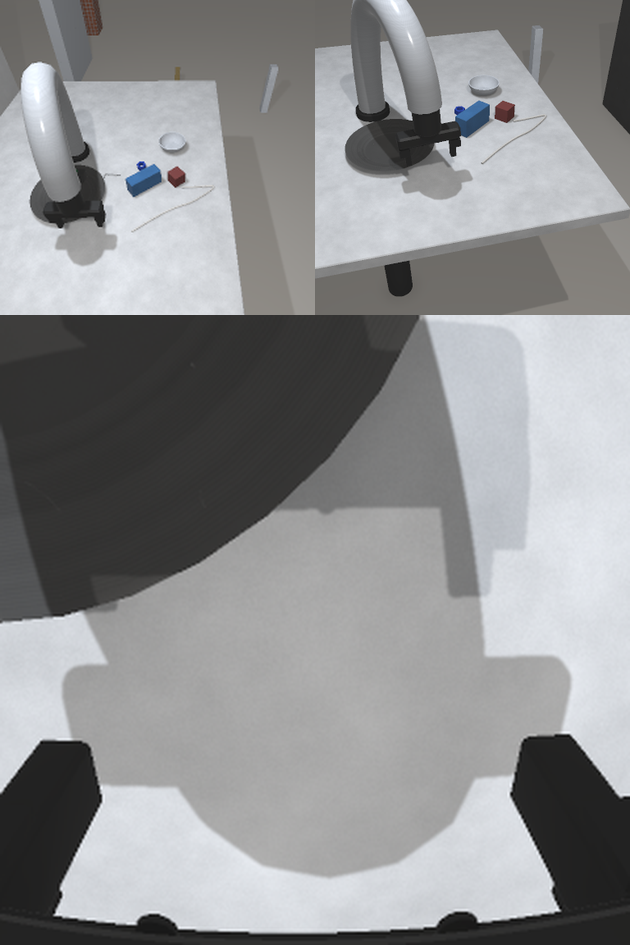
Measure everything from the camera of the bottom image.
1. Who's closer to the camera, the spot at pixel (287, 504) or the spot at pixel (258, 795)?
The spot at pixel (287, 504).
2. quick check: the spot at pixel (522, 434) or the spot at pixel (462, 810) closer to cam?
The spot at pixel (522, 434).
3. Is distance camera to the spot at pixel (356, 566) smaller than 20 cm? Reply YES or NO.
YES.
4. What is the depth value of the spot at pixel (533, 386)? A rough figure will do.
13 cm.
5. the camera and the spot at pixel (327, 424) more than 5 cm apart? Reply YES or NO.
YES.
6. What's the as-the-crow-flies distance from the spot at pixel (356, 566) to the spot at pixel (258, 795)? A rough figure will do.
8 cm.
